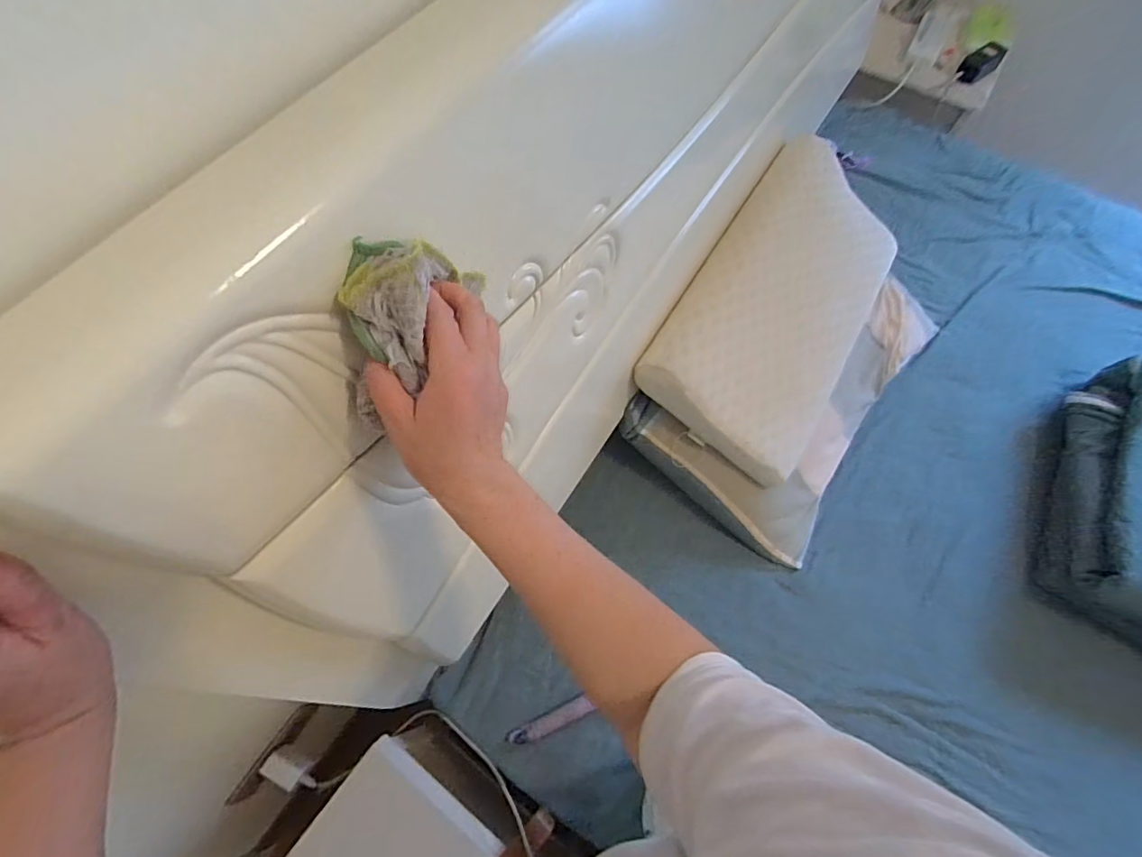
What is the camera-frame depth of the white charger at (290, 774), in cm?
77.3
